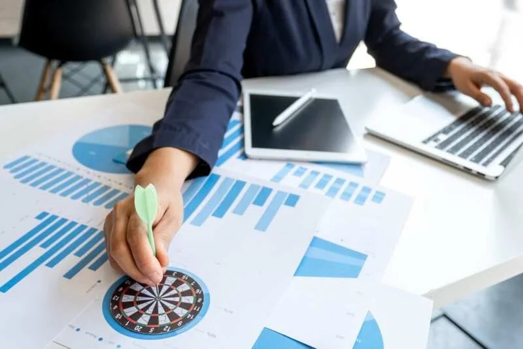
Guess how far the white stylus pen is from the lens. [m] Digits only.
1.37
